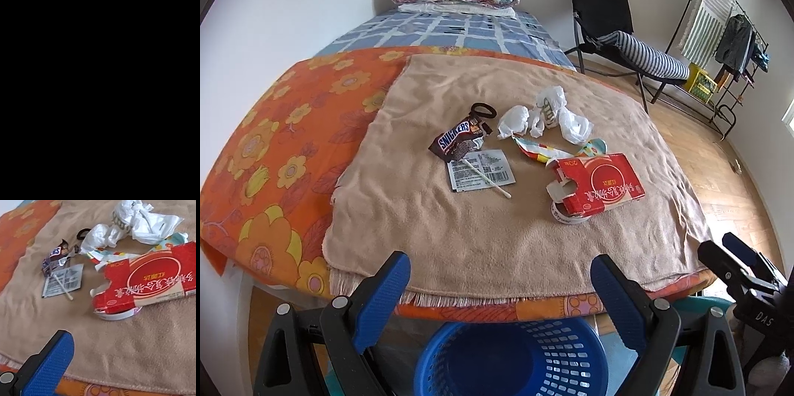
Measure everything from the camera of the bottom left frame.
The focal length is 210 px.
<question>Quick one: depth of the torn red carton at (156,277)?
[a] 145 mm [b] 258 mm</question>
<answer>[b] 258 mm</answer>
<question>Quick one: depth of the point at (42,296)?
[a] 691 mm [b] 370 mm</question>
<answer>[b] 370 mm</answer>
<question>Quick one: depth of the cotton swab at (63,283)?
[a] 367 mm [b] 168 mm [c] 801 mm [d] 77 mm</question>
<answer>[a] 367 mm</answer>
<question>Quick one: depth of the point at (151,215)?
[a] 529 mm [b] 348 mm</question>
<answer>[b] 348 mm</answer>
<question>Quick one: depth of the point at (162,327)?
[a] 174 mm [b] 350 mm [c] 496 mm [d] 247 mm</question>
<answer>[d] 247 mm</answer>
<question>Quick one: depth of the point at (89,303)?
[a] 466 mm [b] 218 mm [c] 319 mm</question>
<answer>[c] 319 mm</answer>
